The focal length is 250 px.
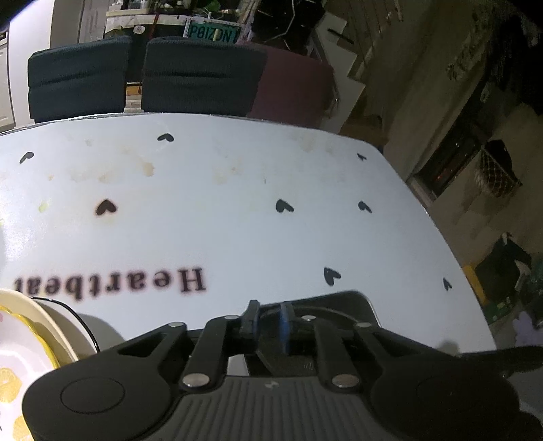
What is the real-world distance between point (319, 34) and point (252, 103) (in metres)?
1.23

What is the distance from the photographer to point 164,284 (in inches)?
8.64

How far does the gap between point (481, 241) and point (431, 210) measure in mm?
572

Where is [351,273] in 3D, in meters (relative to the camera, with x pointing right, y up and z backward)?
(0.099, -0.031, -0.304)

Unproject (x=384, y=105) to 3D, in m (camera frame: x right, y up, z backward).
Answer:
(1.124, 1.425, -2.058)

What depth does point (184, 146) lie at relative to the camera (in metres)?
0.34

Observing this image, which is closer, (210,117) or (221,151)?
(221,151)

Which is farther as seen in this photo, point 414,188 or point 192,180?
point 414,188

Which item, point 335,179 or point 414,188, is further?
point 414,188

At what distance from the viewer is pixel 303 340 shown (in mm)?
95

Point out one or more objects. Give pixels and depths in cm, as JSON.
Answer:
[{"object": "maroon chair", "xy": [295, 88], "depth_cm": 150.7}, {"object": "white tablecloth", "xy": [238, 220], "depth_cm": 29.4}]

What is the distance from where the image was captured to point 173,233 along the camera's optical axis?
0.25m

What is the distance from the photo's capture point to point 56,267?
0.18 m

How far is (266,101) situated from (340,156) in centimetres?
130.8

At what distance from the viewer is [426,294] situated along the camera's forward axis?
0.33 meters

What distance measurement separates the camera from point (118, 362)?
0.06m

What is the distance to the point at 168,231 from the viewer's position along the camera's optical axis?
254mm

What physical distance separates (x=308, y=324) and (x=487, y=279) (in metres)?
1.85
